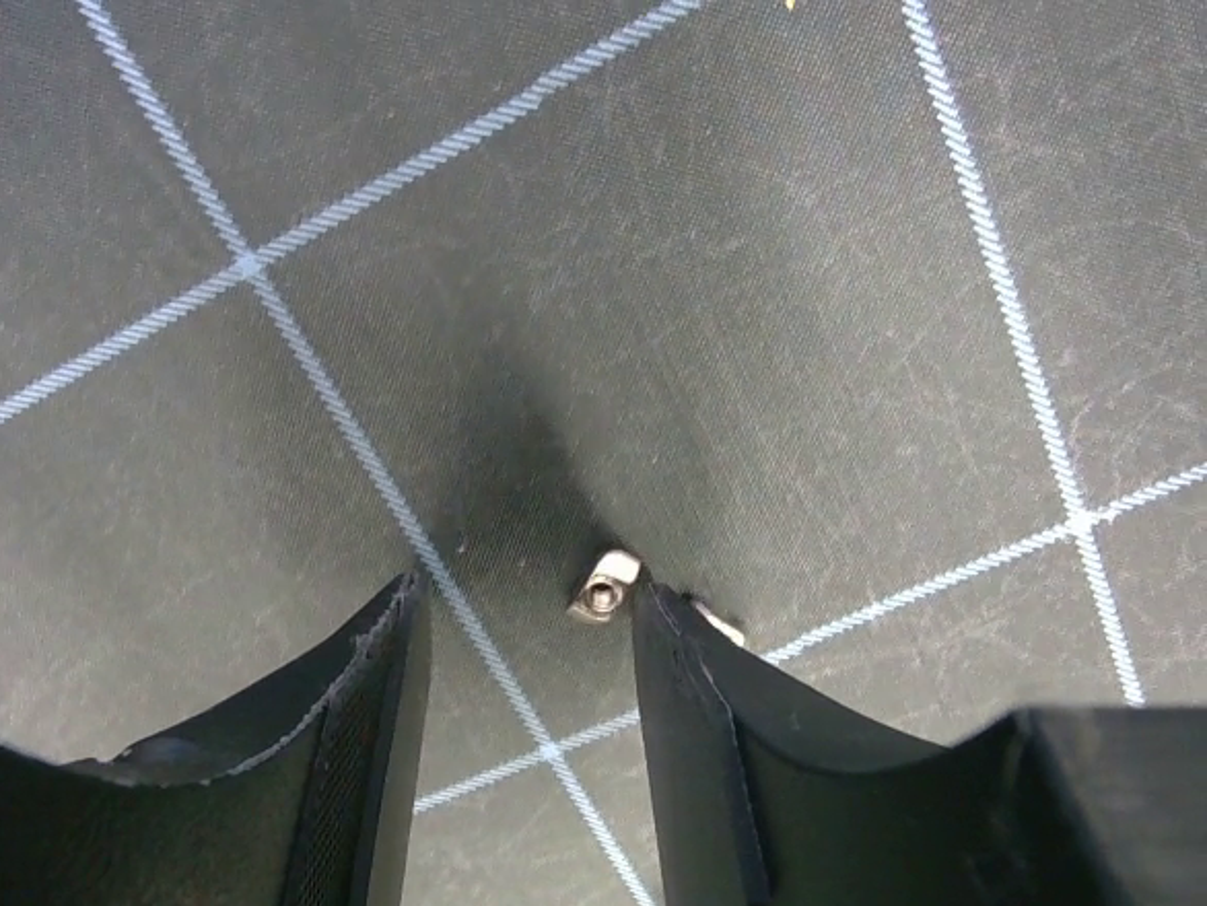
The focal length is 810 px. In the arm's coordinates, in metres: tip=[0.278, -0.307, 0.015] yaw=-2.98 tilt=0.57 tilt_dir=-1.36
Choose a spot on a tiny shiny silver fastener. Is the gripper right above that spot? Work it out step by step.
Tiny shiny silver fastener: pixel (602, 594)
Spot straight below the gripper: (532, 588)
Gap right in the picture: about 0.013 m
Gap up in the picture: about -0.001 m
Picture right, in the arm's axes = (cos(yaw), sin(yaw)) = (cos(-2.98), sin(-2.98)) = (-0.987, -0.161)
Picture up, in the arm's axes = (-sin(yaw), cos(yaw)) = (0.161, -0.987)
Move = gap right * picture right + gap up * picture up = 0.013 * (-0.987, -0.161) + (-0.001) * (0.161, -0.987) = (-0.013, -0.001) m
New position = tip + move = (0.278, -0.307) + (-0.013, -0.001) = (0.265, -0.308) m
Distance to move = sqrt((-0.013)^2 + (-0.001)^2) = 0.013 m
Lined up (within 0.02 m)? 0.013 < 0.02, so yes
